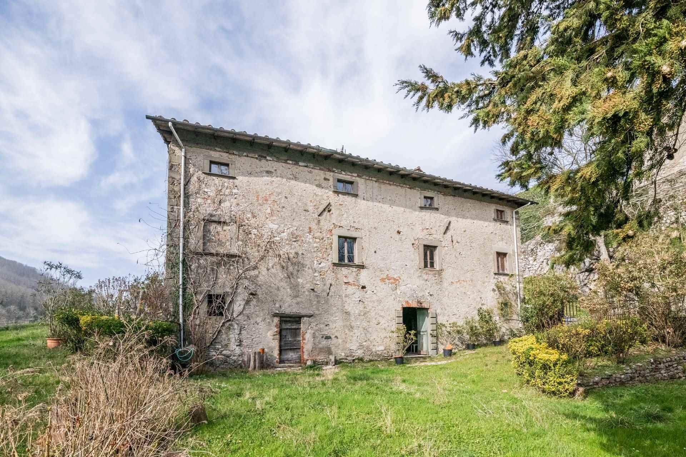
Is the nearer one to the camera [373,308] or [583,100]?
[583,100]

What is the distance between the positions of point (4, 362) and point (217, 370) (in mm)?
4463

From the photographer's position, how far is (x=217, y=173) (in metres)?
10.8

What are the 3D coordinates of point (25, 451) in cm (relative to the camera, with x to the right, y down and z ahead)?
(-321, 225, 370)

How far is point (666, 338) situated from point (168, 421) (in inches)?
468

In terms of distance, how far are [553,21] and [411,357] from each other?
37.4ft

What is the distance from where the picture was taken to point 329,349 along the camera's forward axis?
37.7ft

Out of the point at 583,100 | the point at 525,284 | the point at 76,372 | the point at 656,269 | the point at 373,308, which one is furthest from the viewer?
the point at 525,284

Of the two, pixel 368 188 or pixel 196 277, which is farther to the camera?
pixel 368 188

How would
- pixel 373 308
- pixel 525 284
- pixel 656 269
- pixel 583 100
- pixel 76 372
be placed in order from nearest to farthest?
pixel 583 100, pixel 76 372, pixel 656 269, pixel 373 308, pixel 525 284

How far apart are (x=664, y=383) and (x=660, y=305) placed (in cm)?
246

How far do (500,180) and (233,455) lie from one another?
172 inches

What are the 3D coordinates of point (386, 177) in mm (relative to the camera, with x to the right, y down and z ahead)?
(1609, -1859, 13453)

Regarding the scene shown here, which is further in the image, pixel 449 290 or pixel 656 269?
pixel 449 290

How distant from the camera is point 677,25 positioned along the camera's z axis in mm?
2672

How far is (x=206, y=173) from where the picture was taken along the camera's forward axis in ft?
34.7

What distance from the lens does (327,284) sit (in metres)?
11.7

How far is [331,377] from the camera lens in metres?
8.75

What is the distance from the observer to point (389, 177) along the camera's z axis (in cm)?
1352

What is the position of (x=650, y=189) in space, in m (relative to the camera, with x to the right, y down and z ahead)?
(13.30, -1.68, 15.84)

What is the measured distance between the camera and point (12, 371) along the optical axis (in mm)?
4371

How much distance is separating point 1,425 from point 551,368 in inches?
329

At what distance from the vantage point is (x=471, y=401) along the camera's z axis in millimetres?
6527
